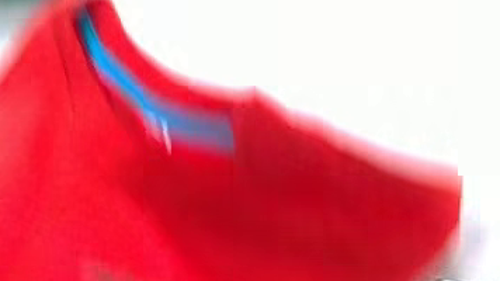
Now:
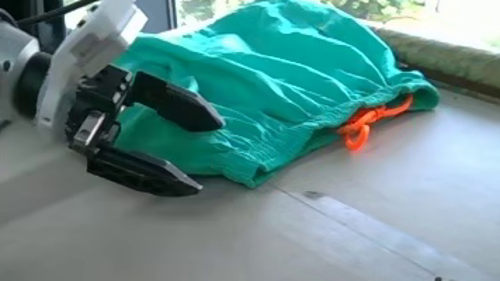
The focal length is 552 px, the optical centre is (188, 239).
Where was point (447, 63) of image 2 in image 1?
out of view
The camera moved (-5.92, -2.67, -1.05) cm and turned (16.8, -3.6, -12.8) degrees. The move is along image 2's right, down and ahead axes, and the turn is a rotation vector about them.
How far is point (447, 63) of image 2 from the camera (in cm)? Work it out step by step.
In image 1: out of view, so can't triangulate
Estimated depth ≈ 51.7 cm
